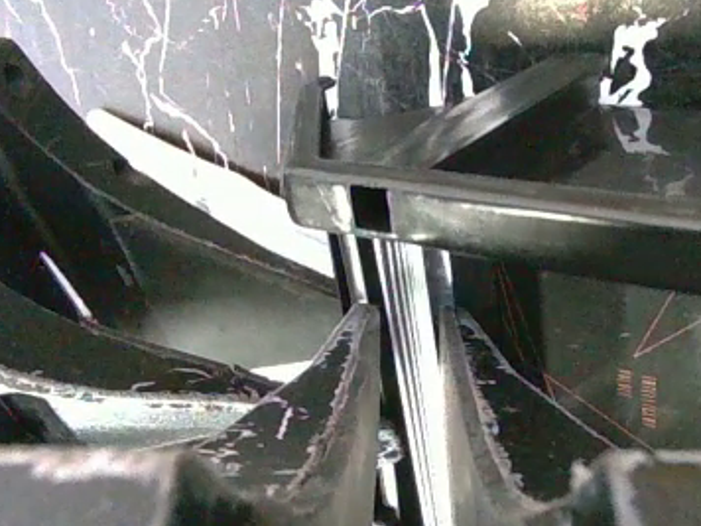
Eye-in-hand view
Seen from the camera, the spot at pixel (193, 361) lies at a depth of 0.17 metres.
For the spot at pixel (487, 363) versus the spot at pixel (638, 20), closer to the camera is the spot at pixel (487, 363).
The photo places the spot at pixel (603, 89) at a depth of 0.16 metres.
